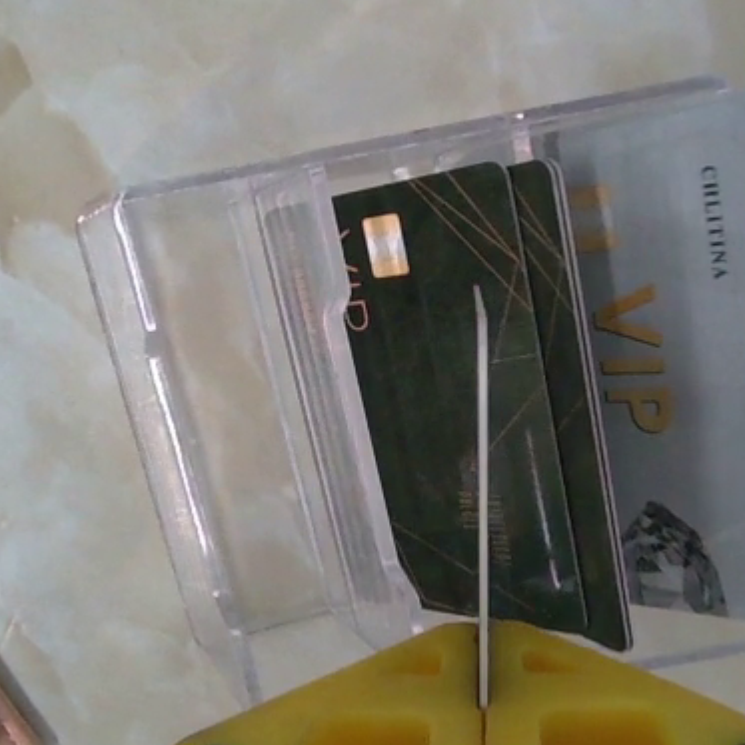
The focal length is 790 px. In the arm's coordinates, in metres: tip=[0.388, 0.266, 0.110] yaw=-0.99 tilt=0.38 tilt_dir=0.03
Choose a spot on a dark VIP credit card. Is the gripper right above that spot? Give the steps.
Dark VIP credit card: pixel (428, 238)
Going straight down, the gripper lands at: (418, 531)
Error right in the image ≈ 0.002 m
Error up in the image ≈ 0.052 m
Image right, in the arm's axes = (cos(yaw), sin(yaw)) = (cos(-0.99), sin(-0.99)) = (0.549, -0.836)
Image up, in the arm's axes = (-sin(yaw), cos(yaw)) = (0.836, 0.549)
Move = error right × image right + error up × image up = 0.002 × (0.549, -0.836) + 0.052 × (0.836, 0.549) = (0.045, 0.027) m
Goal = tip + move = (0.388, 0.266) + (0.045, 0.027) = (0.433, 0.293) m
Length of the move = √(0.045² + 0.027²) = 0.052 m
Lined up (within 0.02 m)? 0.052 ≥ 0.02, so no
